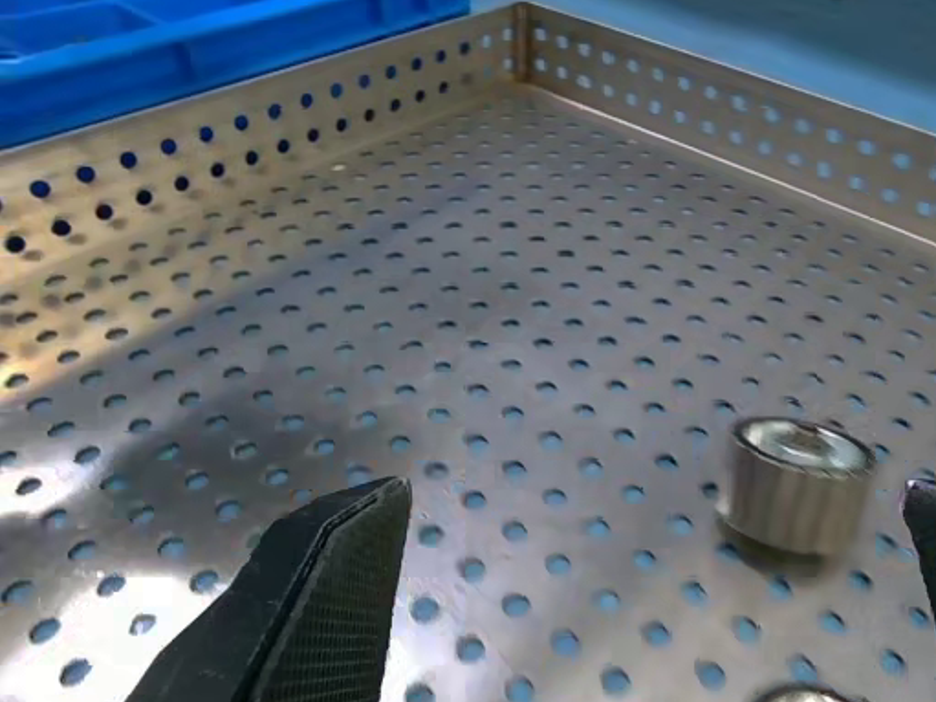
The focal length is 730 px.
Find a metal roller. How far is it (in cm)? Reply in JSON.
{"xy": [799, 475], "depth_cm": 16.8}
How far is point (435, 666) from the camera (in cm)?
16.0
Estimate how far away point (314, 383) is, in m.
0.22
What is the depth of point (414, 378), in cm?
22.5
